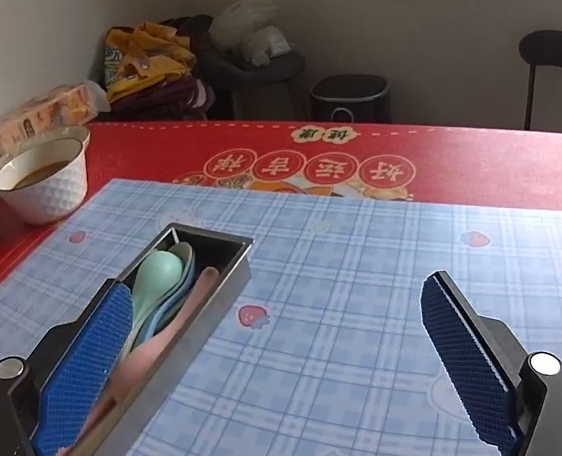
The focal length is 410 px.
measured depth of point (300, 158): 21.6 inches
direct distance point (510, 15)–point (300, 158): 37.1 inches
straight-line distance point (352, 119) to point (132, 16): 29.2 inches
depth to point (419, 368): 10.7 inches
